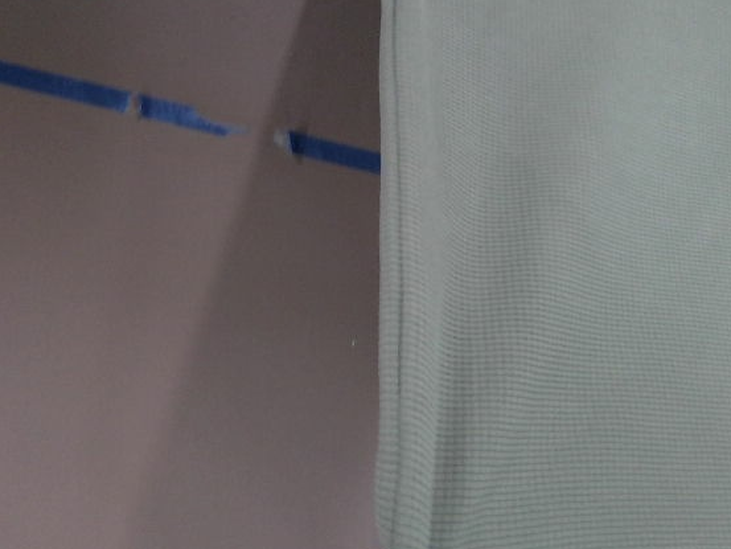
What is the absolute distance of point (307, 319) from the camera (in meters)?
0.295

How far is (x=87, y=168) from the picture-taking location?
11.01 inches

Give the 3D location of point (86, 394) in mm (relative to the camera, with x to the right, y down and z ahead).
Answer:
(-129, 56, 284)

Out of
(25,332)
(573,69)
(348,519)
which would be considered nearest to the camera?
(573,69)

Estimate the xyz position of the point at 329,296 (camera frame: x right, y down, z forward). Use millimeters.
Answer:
(-17, 11, 295)

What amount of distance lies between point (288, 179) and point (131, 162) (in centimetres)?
7.2

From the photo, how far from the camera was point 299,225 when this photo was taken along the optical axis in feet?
0.953

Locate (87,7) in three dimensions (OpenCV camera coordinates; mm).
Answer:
(-124, -119, 271)

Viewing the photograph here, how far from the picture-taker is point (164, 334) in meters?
0.288

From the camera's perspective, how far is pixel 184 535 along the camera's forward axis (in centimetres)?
29.5

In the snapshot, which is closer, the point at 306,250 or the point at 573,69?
the point at 573,69

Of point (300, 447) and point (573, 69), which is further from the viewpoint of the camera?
point (300, 447)

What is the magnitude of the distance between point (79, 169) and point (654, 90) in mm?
259

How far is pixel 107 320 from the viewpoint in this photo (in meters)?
0.285

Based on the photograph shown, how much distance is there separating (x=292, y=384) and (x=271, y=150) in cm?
11.2

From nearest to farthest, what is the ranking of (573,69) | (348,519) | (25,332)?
(573,69) → (25,332) → (348,519)

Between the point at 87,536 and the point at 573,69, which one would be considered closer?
the point at 573,69

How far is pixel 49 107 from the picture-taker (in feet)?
0.903

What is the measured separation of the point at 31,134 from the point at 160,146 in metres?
0.058

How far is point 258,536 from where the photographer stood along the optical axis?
300 mm

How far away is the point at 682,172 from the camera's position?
26.6cm

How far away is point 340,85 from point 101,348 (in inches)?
6.50

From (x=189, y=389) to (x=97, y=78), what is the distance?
0.149 m
